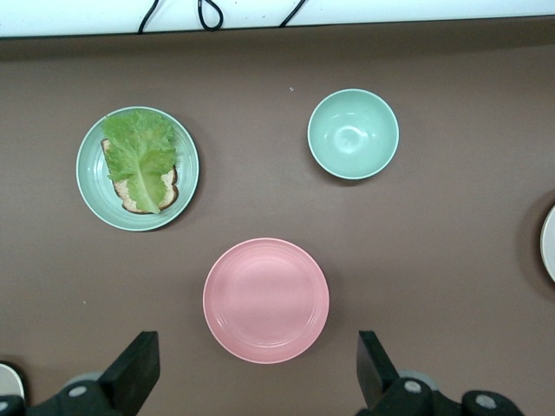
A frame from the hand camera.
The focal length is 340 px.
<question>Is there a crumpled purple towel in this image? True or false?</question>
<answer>false</answer>
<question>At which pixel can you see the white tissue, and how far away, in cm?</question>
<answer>not in view</answer>
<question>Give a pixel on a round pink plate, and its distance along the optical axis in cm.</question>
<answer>[267, 301], 54.6 cm</answer>
